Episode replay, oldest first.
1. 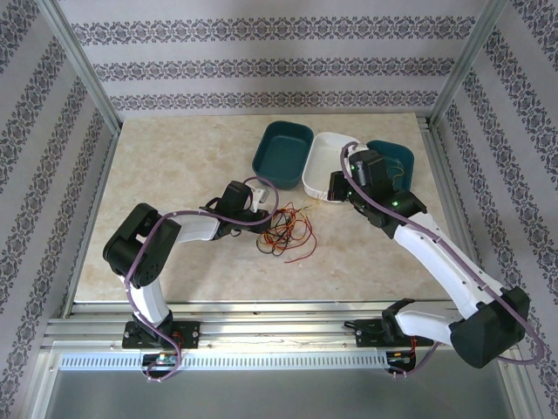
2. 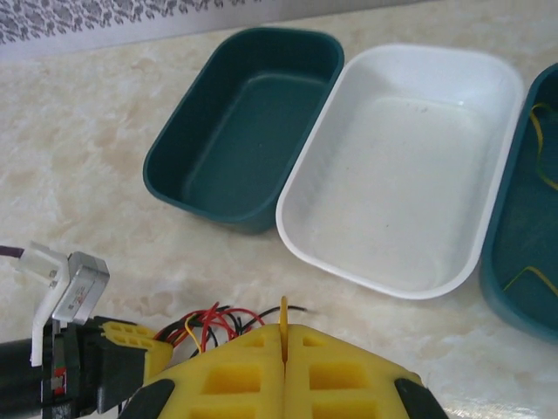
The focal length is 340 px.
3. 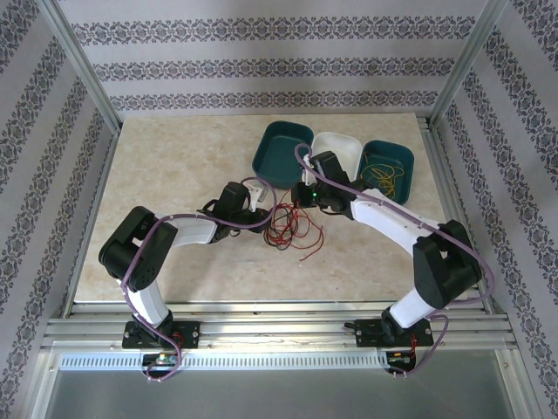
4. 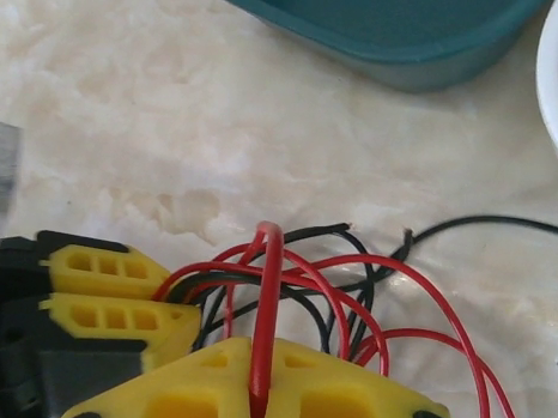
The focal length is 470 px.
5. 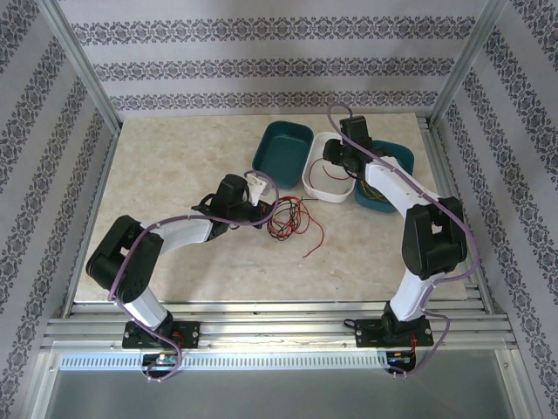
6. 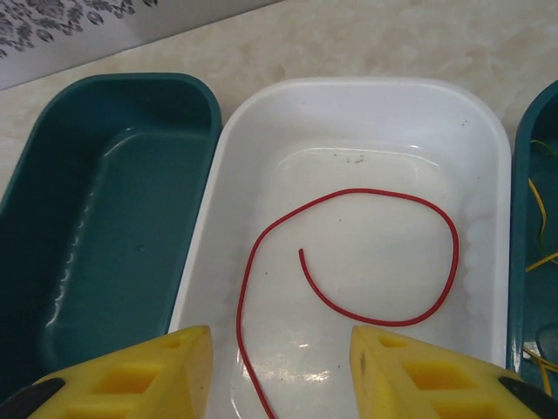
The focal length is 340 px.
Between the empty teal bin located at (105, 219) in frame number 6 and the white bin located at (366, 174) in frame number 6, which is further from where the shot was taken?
The more distant is the empty teal bin.

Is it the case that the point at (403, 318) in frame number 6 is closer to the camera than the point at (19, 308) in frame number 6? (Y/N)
Y

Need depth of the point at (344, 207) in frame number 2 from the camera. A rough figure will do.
Depth: 35 centimetres.

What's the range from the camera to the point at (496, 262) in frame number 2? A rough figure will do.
Roughly 29 centimetres.

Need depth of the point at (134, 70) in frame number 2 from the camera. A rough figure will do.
55 centimetres.

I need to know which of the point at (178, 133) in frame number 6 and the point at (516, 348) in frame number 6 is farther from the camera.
The point at (178, 133) in frame number 6 is farther.

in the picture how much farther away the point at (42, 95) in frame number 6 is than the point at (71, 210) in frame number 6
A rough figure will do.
Roughly 8 centimetres farther from the camera.

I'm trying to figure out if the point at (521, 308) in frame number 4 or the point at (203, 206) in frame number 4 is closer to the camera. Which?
The point at (521, 308) in frame number 4, by the look of it.

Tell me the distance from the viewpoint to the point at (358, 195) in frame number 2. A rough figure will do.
36 centimetres from the camera.

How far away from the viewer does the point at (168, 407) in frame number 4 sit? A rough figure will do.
That's 7 centimetres.

